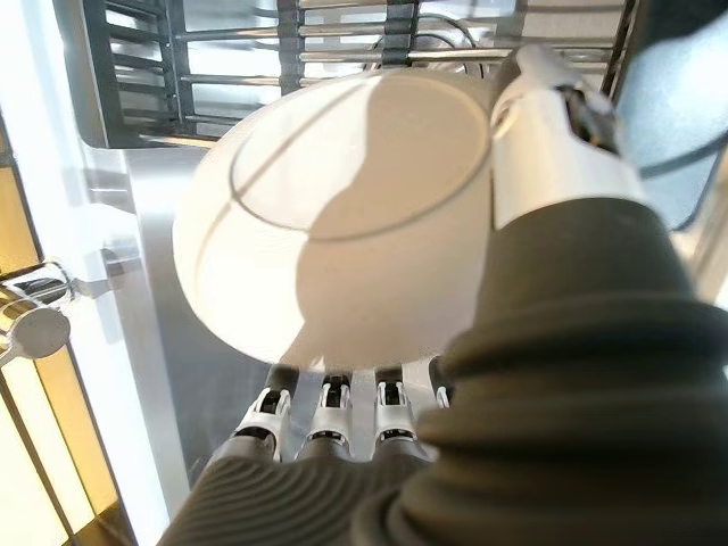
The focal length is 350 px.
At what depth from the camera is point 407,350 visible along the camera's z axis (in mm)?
88

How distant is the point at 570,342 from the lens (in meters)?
0.050

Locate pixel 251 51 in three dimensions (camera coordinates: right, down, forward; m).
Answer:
(-0.079, -0.174, 0.267)

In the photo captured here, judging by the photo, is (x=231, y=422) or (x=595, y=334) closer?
(x=595, y=334)

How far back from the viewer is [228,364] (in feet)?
1.364

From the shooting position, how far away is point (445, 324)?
0.087 metres

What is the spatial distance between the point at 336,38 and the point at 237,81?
0.302 ft

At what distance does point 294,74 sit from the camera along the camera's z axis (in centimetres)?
26.1

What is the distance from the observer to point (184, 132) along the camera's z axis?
29.4 cm

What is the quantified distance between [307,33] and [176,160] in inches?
5.81

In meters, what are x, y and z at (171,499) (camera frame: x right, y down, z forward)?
(-0.242, 0.294, 0.460)

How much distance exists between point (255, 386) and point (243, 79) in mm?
358

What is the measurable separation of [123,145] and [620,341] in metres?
0.339

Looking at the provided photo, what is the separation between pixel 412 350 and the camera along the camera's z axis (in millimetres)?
88

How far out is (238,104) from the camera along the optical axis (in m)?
0.287
